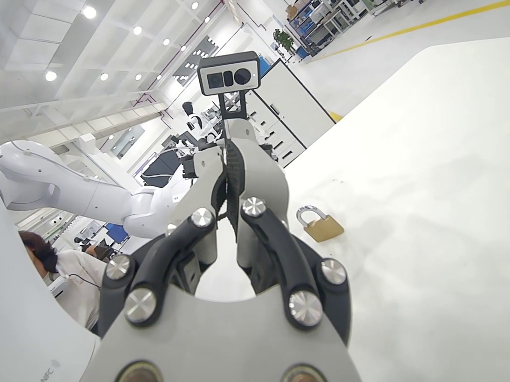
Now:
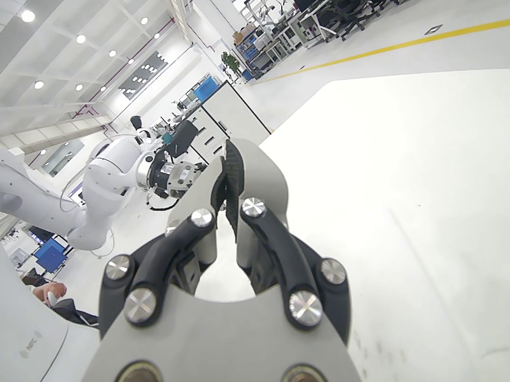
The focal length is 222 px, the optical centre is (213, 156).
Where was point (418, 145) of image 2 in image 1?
out of view
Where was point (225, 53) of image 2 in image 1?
[277, 31]
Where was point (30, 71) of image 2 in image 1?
[96, 65]
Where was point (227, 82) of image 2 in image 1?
[279, 61]
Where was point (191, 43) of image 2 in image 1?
[241, 24]
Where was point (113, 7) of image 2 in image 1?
out of view
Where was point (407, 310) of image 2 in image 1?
out of view
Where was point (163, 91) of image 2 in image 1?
hidden
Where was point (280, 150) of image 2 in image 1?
[356, 141]
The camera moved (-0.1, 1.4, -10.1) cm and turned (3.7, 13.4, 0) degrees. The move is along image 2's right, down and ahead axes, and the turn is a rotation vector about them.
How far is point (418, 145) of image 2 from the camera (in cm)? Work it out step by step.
In image 1: out of view, so can't triangulate
Depth ≈ 28.7 cm
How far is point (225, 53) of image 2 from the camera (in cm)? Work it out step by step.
In image 1: (277, 31)
Lens distortion: small
Corrected for the turn = (277, 31) rotated by (-3.7, -13.4, 0) degrees = (222, 53)
Shift in x = 222 − 225 = -3 px, too small to triangulate
Depth ≈ 636.9 cm
